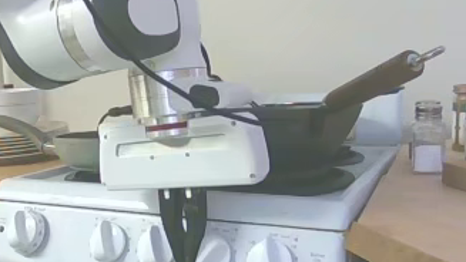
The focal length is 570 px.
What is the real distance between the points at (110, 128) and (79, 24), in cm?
16.9
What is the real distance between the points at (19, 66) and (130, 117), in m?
0.14
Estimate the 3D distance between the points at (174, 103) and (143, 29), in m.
0.10
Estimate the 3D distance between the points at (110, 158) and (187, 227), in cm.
11.9
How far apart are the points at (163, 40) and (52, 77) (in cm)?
12.4
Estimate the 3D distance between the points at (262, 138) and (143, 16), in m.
0.18
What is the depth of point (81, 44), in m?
0.51
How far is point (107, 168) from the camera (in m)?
0.65
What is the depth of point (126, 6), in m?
0.50
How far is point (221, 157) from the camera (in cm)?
57.5
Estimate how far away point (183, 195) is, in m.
0.61
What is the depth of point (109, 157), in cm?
65.1
